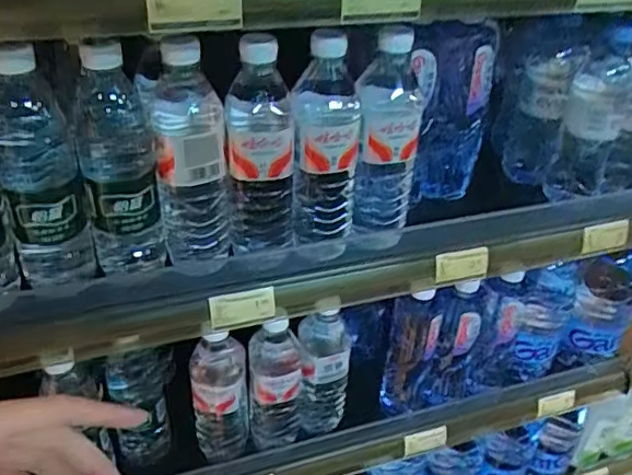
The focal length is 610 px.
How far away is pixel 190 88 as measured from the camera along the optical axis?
54.8 centimetres

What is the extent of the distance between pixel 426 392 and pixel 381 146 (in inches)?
17.11

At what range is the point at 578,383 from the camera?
945 millimetres

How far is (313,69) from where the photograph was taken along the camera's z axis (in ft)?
1.814

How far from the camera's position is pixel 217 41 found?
47.6 cm

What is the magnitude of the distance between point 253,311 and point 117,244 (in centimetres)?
14.8

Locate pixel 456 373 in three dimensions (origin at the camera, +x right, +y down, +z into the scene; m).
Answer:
(0.196, 0.190, 0.857)

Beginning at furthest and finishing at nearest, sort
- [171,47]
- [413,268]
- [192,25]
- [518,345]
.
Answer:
[518,345]
[413,268]
[171,47]
[192,25]

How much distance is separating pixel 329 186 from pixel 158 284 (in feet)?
0.637

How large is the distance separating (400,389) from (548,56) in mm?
467

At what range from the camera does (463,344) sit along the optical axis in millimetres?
810

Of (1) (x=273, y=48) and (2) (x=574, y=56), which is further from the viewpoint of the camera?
(2) (x=574, y=56)

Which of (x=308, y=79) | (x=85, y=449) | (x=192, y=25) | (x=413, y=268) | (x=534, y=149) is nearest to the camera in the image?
(x=85, y=449)

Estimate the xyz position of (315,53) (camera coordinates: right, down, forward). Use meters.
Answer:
(0.000, -0.165, 0.548)

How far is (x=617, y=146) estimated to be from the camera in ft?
2.339

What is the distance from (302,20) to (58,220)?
27.1 cm

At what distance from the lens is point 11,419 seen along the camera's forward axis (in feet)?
1.046

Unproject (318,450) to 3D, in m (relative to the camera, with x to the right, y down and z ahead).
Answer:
(0.004, 0.286, 0.823)

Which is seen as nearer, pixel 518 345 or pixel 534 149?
pixel 534 149

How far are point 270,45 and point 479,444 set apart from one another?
757 mm

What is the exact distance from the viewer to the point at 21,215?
0.524m

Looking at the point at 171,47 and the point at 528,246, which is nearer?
the point at 171,47

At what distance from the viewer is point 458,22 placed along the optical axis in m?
0.619
